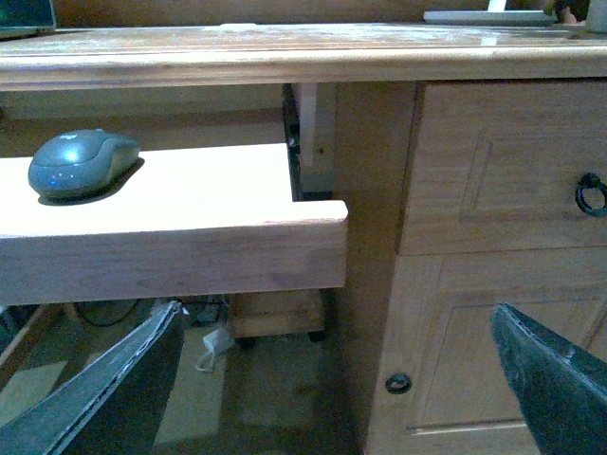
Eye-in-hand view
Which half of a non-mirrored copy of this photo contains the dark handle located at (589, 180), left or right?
right
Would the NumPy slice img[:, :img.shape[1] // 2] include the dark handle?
no
